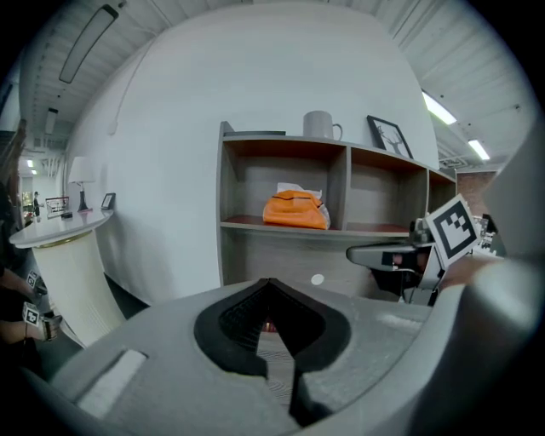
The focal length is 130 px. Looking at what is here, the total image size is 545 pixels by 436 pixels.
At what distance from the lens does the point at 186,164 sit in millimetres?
433

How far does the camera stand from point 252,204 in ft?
1.403

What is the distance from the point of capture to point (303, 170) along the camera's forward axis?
15.68 inches

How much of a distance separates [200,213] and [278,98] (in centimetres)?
51.6

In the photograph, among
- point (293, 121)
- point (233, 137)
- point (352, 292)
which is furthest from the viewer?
point (352, 292)

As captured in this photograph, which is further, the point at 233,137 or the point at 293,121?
the point at 293,121

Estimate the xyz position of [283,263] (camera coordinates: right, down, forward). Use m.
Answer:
(0.046, 0.171, 0.447)

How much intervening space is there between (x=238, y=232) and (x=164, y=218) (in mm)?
361

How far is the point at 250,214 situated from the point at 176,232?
34.5cm

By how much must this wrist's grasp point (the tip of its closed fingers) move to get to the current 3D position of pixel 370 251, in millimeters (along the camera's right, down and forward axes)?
(134, -4, 41)

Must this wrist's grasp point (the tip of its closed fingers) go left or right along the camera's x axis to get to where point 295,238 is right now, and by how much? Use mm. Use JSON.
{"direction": "right", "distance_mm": 76}

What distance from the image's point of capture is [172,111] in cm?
40.4

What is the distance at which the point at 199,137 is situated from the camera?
1.356 ft

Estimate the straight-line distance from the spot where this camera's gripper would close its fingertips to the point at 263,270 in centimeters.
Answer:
38.0

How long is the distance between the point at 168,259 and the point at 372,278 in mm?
926

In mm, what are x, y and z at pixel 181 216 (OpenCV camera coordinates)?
(-360, 2, 465)

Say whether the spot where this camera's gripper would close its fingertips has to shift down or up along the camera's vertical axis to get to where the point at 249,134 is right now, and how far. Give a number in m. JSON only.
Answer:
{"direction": "up", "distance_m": 0.246}

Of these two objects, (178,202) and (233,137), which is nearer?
(233,137)

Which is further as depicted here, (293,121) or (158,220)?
(158,220)

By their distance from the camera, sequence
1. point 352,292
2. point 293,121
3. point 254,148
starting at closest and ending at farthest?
point 254,148
point 293,121
point 352,292

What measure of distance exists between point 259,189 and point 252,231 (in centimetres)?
14.3

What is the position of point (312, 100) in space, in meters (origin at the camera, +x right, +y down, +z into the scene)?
(0.154, -0.420, 0.357)

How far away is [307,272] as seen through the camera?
445 mm

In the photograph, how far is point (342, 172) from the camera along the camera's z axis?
286 millimetres

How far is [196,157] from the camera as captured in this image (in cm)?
42.6

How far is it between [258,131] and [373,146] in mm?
415

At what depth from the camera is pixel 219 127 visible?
40.2 centimetres
